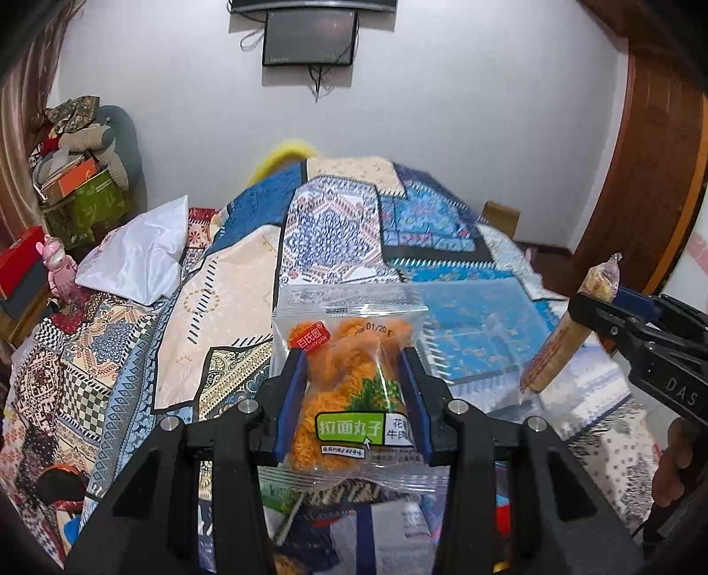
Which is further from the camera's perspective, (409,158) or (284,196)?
(409,158)

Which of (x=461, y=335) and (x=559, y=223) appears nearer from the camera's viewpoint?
(x=461, y=335)

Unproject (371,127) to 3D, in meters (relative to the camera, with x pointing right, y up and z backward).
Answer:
(0.079, 0.762, -1.152)

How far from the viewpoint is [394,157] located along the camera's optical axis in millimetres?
1264

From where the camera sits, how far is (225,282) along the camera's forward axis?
0.36 meters

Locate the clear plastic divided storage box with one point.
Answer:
(479, 335)

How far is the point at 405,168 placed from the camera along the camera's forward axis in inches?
24.19

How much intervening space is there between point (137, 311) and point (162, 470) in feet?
2.12

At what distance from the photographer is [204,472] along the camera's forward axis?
16.6 centimetres

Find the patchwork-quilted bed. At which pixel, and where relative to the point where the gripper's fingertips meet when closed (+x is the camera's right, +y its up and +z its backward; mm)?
(336, 247), offset (-29, 98, -318)

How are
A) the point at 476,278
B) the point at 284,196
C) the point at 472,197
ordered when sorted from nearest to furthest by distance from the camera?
the point at 476,278 → the point at 284,196 → the point at 472,197

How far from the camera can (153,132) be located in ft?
3.15

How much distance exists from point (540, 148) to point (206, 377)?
1.85 meters

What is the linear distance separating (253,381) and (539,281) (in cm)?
52.8

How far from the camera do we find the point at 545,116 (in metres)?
1.07

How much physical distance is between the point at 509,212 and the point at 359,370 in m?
1.36

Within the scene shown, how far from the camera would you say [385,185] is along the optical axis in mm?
538

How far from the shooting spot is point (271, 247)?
0.41 metres

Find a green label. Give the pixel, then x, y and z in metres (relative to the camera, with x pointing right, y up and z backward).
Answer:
(349, 427), at (-0.002, -0.054, -0.093)

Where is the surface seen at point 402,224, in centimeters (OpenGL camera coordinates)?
(8.9, 11.3, -49.2)
